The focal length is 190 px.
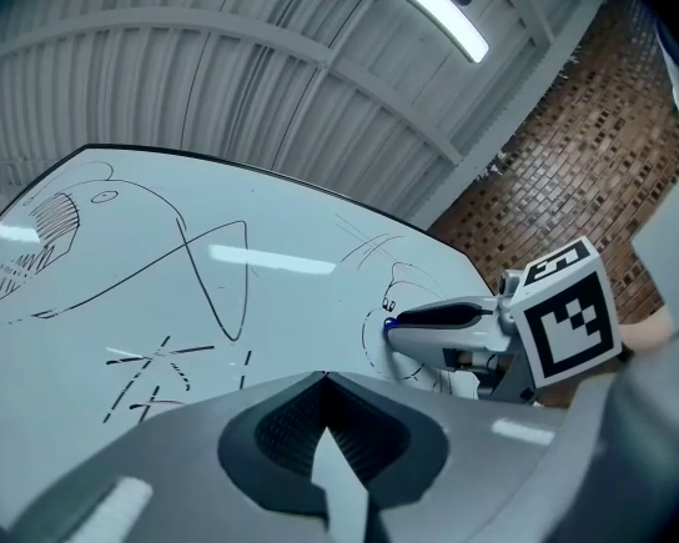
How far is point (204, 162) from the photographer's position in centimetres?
26.8

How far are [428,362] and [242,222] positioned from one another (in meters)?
0.259

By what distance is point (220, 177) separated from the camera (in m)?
0.258

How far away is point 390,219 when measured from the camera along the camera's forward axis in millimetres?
483

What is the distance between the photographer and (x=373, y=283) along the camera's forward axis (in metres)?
0.264

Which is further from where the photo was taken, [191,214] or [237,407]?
[191,214]

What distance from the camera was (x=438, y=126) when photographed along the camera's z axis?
1.324 meters

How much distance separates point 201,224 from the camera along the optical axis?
0.600ft

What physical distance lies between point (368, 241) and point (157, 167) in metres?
0.383

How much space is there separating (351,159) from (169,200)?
1.574 metres

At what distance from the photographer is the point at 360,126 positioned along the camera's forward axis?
4.162ft

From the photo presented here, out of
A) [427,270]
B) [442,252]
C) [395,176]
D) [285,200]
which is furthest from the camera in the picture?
[395,176]

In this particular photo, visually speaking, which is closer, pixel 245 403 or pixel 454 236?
pixel 245 403

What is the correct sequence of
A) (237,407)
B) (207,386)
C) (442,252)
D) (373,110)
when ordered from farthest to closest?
(373,110)
(442,252)
(207,386)
(237,407)

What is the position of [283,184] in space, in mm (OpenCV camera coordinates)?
(-105, -171, 338)

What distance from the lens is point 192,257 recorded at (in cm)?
15.3

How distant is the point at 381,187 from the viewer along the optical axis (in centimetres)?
173.1

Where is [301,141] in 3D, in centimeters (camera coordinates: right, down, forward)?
(-27.1, -99.6, 126.9)

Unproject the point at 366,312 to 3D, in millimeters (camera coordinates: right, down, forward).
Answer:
(32, 49, 221)

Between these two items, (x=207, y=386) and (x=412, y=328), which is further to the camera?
(x=412, y=328)

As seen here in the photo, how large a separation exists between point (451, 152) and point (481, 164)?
289mm

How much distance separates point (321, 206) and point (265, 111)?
4.233 ft

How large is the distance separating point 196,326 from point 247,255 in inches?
3.68
